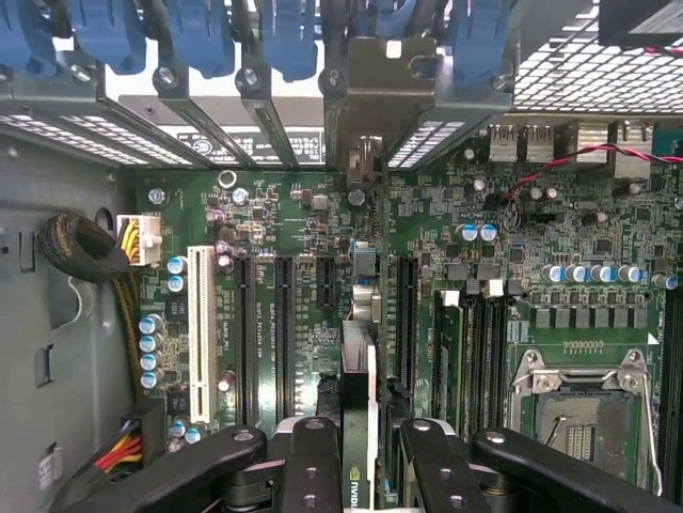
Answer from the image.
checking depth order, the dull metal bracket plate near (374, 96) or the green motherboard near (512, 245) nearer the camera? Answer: dull metal bracket plate
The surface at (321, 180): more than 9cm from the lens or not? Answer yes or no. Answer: yes
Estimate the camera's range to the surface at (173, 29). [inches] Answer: 3.4
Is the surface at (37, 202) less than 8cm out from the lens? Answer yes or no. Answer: no
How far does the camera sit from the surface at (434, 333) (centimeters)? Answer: 21.7
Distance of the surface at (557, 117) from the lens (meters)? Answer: 0.182
